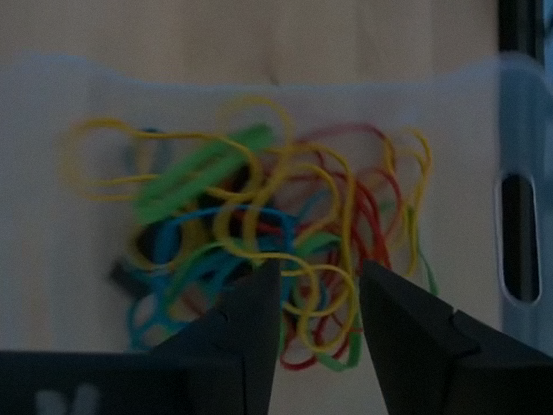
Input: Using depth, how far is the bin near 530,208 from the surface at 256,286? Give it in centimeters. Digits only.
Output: 21.9
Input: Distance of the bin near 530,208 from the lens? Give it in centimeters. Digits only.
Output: 23.1
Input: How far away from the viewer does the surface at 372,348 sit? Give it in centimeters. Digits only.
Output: 9.2
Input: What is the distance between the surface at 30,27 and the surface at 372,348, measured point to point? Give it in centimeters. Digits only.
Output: 20.6
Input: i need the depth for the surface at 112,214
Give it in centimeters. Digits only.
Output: 18.2
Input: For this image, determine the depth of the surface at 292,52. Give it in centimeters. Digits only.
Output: 20.4
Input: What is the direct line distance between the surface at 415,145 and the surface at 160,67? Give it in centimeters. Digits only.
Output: 14.6
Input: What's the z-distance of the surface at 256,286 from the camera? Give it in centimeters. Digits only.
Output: 8.5
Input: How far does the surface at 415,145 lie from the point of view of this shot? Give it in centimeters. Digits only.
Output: 21.7
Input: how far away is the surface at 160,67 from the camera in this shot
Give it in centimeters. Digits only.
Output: 19.0
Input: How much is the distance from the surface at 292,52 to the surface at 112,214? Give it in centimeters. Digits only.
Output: 12.7
